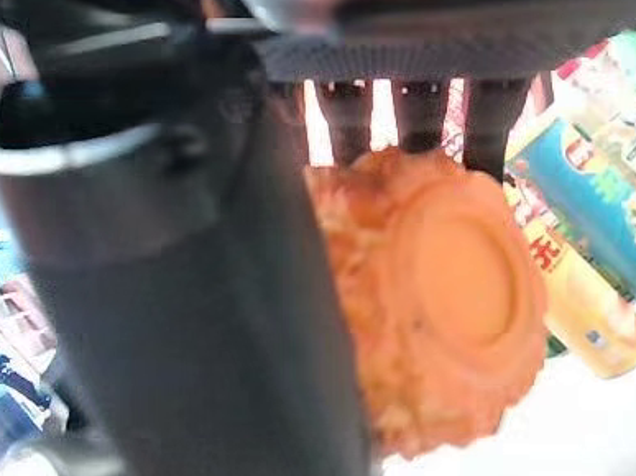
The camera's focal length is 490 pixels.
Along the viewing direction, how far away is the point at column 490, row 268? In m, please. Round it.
The point at column 490, row 268 sits about 0.11 m away.
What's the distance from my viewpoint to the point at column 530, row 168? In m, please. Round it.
0.35 m from the camera.
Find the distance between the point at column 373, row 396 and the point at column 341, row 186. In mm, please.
I get 45 mm.
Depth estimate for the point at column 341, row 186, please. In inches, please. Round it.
About 4 in from the camera.
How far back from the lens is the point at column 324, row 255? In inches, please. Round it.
About 3 in.
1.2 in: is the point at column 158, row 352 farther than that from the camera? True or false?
true
